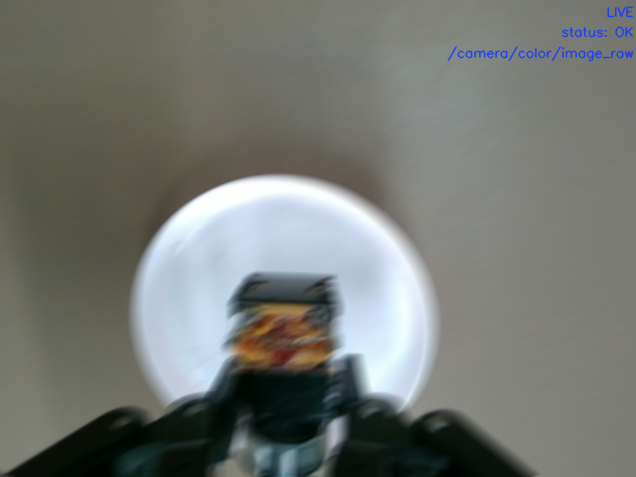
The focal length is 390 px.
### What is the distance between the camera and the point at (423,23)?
approximately 21.1 cm

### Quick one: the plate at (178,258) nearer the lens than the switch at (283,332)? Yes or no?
no

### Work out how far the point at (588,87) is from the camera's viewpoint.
approximately 20.8 cm

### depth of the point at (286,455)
approximately 12.9 cm

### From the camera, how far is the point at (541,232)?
approximately 22.6 cm

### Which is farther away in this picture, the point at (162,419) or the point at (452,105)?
the point at (452,105)

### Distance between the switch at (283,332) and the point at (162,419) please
approximately 4.6 cm

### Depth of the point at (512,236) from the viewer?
approximately 22.9 cm

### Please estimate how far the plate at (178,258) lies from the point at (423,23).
approximately 20.2 cm

